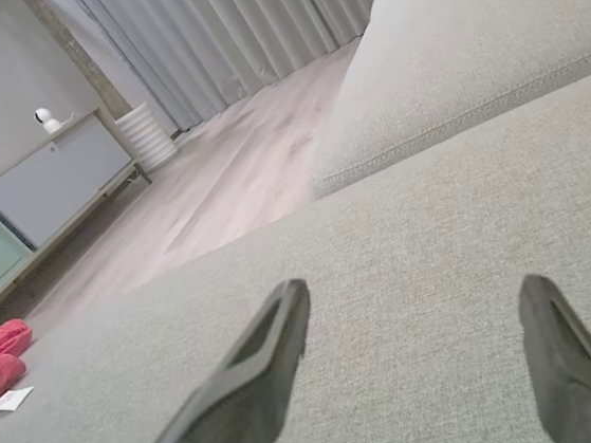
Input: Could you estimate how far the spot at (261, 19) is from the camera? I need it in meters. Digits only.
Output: 3.767
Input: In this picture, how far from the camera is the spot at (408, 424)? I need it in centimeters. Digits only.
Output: 20.1
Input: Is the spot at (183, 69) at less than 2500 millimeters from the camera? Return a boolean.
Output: False
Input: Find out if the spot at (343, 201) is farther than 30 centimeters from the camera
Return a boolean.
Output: True
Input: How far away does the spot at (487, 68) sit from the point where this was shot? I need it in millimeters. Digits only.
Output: 581
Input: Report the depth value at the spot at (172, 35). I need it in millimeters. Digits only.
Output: 3954
